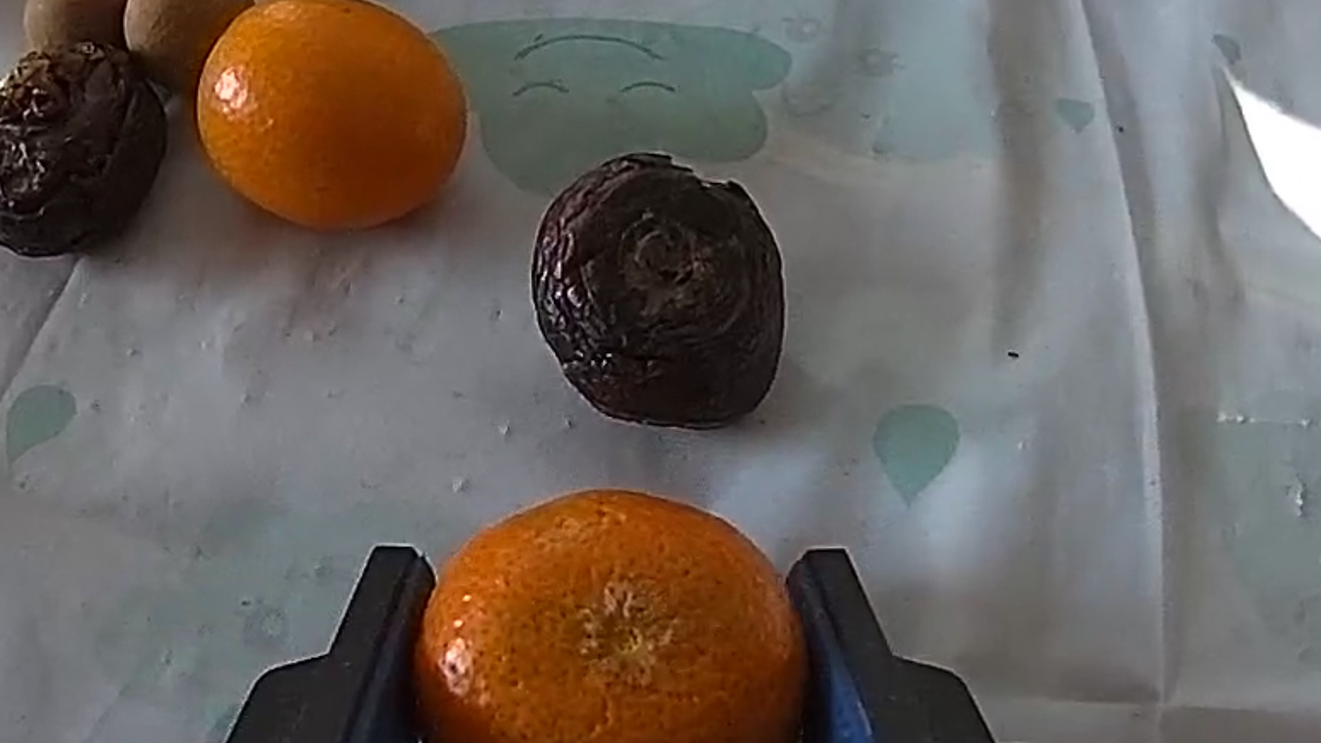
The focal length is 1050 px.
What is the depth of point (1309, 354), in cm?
14.6
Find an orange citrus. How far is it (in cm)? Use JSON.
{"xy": [607, 663], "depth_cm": 9.3}
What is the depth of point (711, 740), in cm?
9.2
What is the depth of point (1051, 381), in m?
0.143
